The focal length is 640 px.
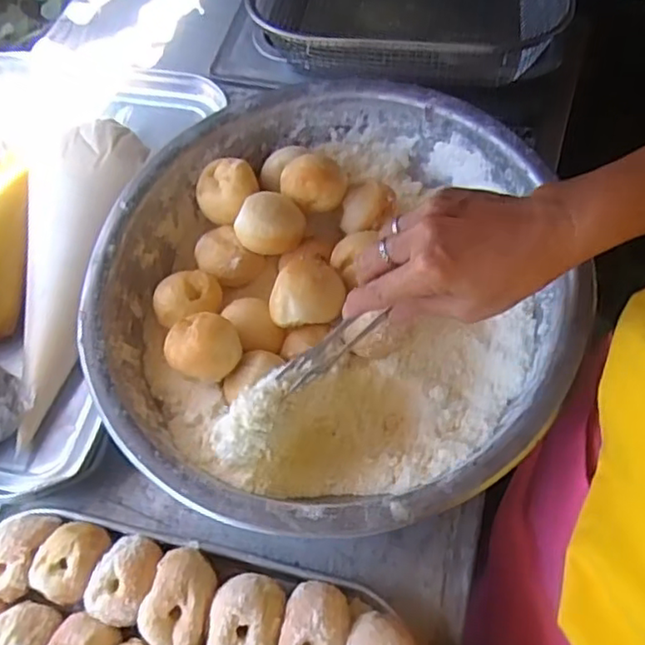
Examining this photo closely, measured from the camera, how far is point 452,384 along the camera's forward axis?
1.513ft

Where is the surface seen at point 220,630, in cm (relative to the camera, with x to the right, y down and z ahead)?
(-5.6, 17.4, 37.7)

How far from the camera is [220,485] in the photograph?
1.293ft

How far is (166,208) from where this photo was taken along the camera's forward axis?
0.495 metres

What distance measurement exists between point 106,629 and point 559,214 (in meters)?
0.359

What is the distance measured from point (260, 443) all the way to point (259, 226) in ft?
0.516

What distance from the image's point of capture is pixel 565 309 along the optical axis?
15.78 inches

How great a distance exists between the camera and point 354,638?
14.39 inches

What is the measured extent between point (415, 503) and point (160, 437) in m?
0.165

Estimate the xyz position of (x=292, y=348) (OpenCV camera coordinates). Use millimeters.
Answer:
(-19, 16, 453)

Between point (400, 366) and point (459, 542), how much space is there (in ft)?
0.404

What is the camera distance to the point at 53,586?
1.331ft

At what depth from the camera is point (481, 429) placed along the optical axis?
1.360 feet

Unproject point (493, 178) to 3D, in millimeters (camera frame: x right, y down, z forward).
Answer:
(133, -112, 476)

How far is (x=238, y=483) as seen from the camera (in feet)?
1.307

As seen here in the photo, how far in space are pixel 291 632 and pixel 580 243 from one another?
271 millimetres

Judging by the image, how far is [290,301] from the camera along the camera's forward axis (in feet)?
1.411

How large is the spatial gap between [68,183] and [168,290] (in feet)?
0.471
